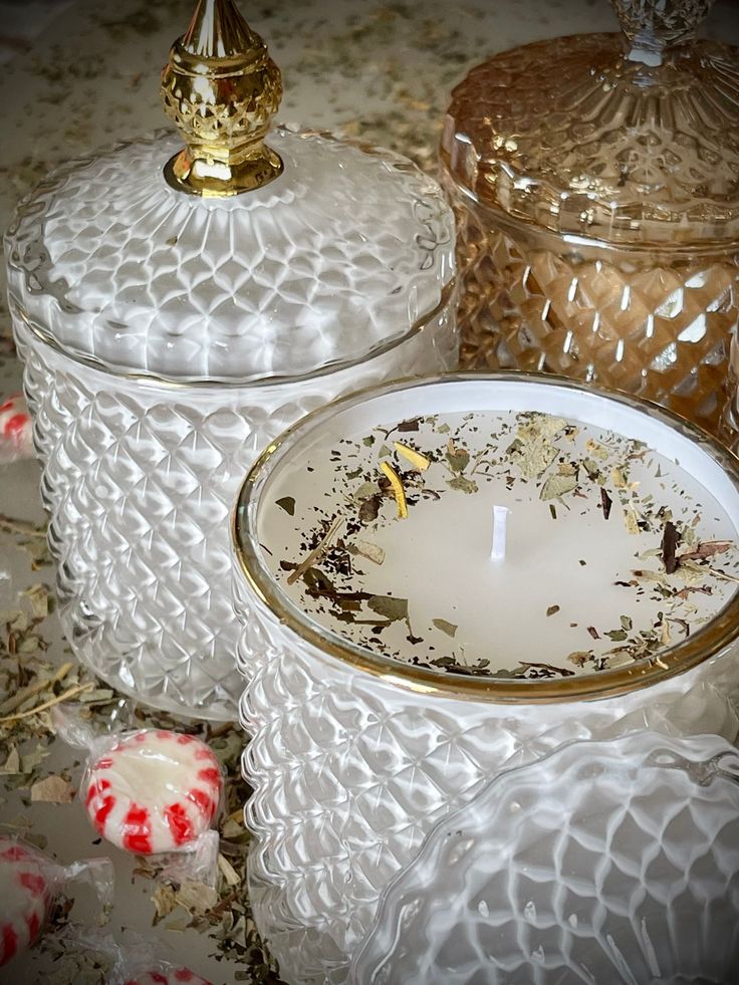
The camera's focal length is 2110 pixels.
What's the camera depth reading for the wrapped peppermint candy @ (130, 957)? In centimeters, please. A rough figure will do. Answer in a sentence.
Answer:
From the viewpoint of this photo, the wrapped peppermint candy @ (130, 957) is 37 centimeters away.
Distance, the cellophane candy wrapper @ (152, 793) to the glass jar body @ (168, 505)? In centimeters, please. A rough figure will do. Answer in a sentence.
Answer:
The 3D distance between the cellophane candy wrapper @ (152, 793) and the glass jar body @ (168, 505) comes to 5 centimeters.
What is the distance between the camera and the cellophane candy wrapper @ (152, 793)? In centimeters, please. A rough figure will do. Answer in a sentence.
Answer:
The camera is separated from the cellophane candy wrapper @ (152, 793) by 38 centimeters.
